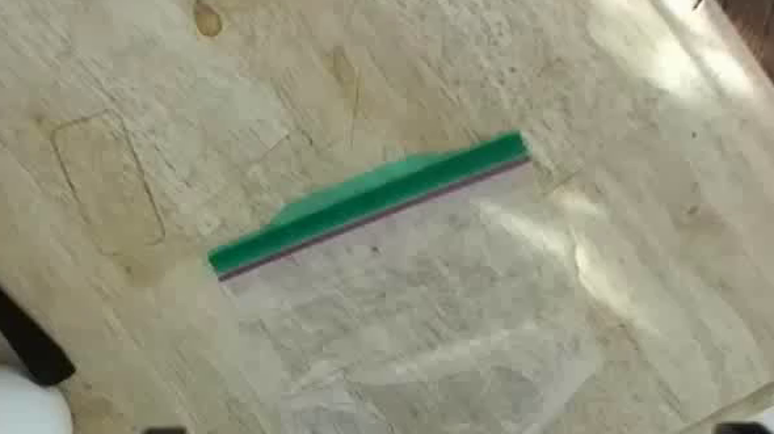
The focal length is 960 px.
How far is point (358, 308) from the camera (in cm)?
50.1
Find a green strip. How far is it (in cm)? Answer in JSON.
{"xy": [396, 184], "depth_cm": 46.8}
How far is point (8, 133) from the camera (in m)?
0.498
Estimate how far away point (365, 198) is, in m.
0.474
